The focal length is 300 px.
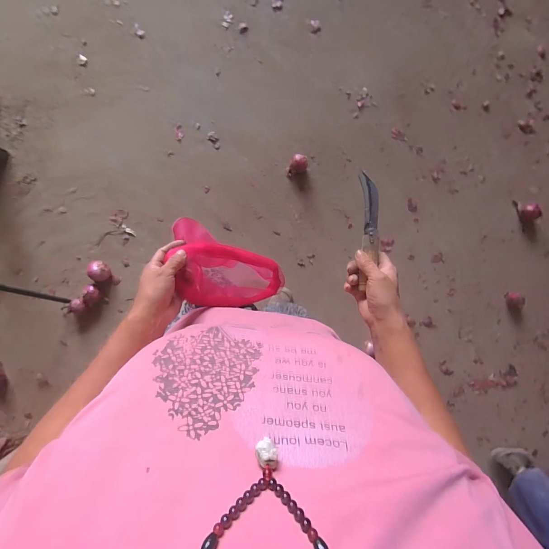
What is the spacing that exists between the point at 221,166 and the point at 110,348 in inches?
44.19

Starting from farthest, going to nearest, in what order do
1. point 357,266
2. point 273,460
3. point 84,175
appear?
point 84,175 → point 357,266 → point 273,460

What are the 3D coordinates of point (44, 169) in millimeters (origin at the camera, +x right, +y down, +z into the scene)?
(-997, -457, 1313)

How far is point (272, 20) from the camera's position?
1307mm

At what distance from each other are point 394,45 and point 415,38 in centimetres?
10.6

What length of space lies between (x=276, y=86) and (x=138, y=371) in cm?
140.5

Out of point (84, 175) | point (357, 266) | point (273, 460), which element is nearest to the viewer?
point (273, 460)

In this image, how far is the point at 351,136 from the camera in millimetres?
1367

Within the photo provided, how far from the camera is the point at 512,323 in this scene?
55.80 inches

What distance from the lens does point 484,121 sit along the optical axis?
4.514 ft

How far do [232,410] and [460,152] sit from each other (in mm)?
1613

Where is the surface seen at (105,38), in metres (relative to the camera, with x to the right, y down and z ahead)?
(-0.713, -0.997, 1.275)

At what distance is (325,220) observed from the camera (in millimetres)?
1396

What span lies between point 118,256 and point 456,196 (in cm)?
156.6

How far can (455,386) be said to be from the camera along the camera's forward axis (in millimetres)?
1441

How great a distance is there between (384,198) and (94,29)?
1.443 metres

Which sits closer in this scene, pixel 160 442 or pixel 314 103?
pixel 160 442

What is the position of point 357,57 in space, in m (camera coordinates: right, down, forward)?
(0.370, -0.966, 1.345)

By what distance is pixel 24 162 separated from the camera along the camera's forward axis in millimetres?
1295

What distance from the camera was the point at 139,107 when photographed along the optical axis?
130.5 cm

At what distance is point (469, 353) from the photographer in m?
1.435

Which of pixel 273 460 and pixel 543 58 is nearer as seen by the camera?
pixel 273 460
